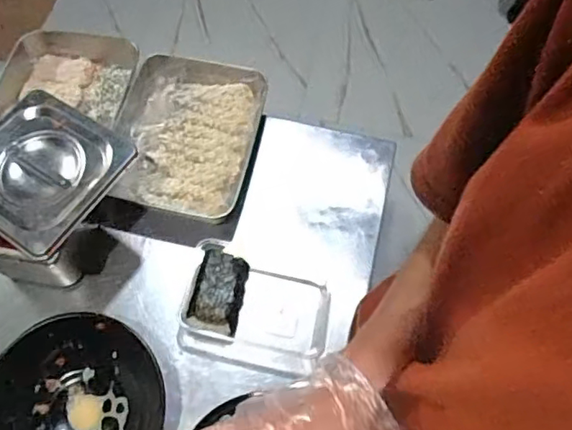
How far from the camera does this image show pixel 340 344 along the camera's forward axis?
70.9cm

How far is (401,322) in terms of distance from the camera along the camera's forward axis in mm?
495

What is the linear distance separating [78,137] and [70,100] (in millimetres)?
235

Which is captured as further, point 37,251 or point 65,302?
point 65,302

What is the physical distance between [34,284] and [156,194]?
0.195 metres

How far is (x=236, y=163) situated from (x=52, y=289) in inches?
11.51

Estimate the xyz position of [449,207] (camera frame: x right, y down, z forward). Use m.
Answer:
(0.121, -0.007, 0.461)

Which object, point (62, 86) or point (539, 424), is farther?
point (62, 86)

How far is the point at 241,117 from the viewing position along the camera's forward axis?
2.686ft

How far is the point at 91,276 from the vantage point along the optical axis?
2.350 feet

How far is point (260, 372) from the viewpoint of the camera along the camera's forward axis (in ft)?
2.248

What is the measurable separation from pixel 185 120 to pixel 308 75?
1261 mm

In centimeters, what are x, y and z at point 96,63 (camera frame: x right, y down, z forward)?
(-30.2, -24.1, 87.4)

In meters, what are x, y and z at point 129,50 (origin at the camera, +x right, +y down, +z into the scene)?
(-0.253, -0.263, 0.888)

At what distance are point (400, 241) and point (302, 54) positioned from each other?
2.514ft

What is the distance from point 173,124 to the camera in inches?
32.00

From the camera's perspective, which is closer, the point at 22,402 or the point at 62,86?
the point at 22,402

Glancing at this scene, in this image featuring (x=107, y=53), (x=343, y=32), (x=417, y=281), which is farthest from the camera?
(x=343, y=32)

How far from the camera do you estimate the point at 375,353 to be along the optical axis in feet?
1.648

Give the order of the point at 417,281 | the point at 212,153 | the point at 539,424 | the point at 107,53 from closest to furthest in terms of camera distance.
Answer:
the point at 539,424, the point at 417,281, the point at 212,153, the point at 107,53

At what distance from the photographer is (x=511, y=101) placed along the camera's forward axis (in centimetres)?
39.8

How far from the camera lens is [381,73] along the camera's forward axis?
2.110 m

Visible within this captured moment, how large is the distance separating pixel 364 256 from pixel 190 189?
0.800 ft
